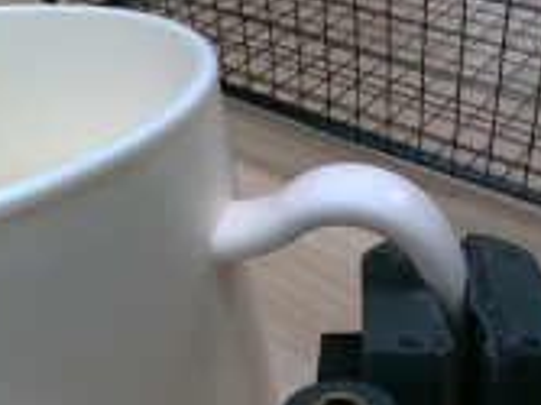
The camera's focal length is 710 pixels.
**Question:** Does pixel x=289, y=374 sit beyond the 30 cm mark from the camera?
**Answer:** No

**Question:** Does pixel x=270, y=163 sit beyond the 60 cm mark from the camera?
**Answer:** No

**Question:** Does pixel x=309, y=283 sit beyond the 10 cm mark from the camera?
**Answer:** Yes

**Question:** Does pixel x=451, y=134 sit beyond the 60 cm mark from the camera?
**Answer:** No

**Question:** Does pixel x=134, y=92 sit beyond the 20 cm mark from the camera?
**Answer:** No

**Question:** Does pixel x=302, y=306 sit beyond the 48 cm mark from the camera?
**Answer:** No

